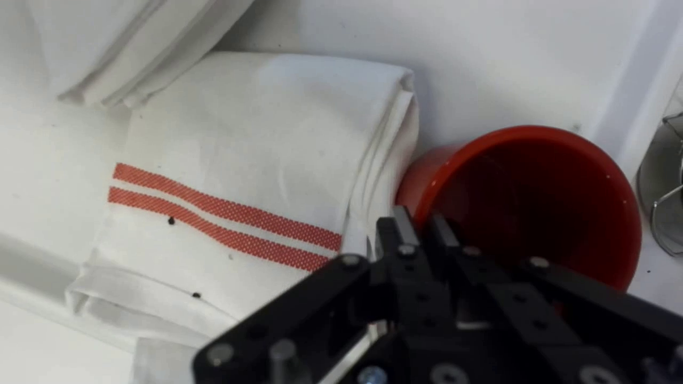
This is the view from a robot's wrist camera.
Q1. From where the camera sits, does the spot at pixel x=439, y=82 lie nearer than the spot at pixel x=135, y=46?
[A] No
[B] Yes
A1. A

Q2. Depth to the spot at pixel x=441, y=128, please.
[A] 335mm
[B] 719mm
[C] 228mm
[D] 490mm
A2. C

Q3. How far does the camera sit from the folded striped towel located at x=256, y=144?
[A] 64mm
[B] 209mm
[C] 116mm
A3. B

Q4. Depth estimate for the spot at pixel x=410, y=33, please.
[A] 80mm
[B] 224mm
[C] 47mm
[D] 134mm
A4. B

